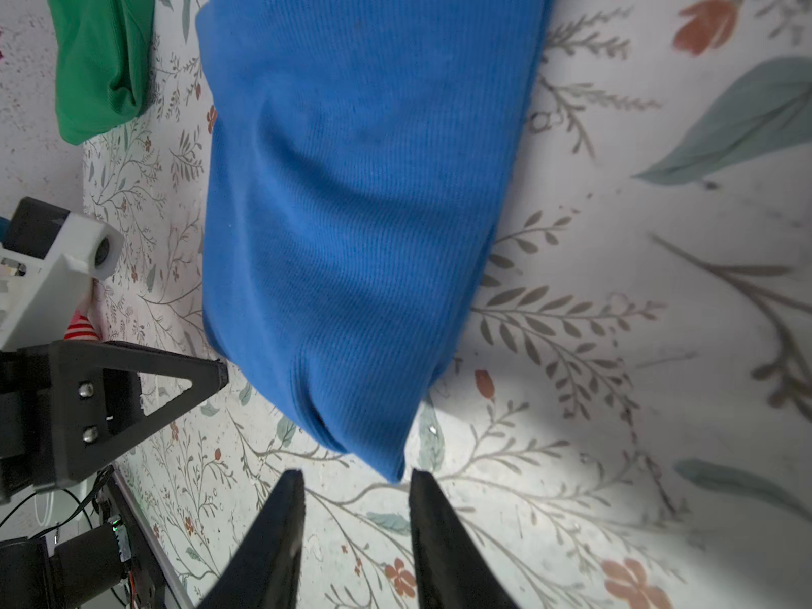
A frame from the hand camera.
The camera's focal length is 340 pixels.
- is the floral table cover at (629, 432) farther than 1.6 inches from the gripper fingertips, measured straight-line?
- yes
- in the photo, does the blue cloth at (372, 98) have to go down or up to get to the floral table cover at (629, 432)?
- down
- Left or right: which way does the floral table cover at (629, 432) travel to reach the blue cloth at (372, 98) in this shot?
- left
